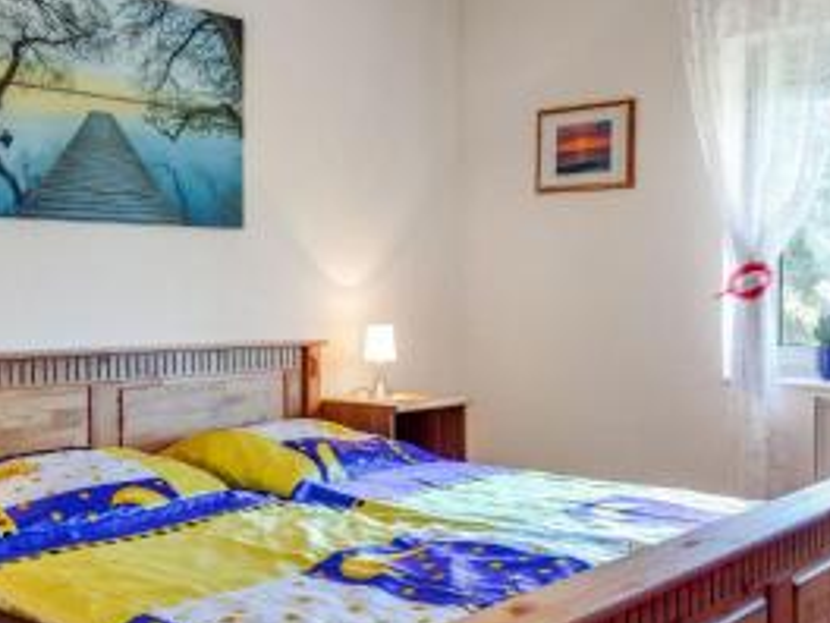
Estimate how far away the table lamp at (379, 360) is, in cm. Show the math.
Edge pixels: (378, 322), (381, 398)
True size: about 29.6 cm
Apparent size = sqrt((381 - 378)^2 + (398 - 322)^2) = 76 px
Focal length: about 1030 px
Depth = focal length * true size / apparent size = 1030 * 29.6 / 76 = 401.2 cm
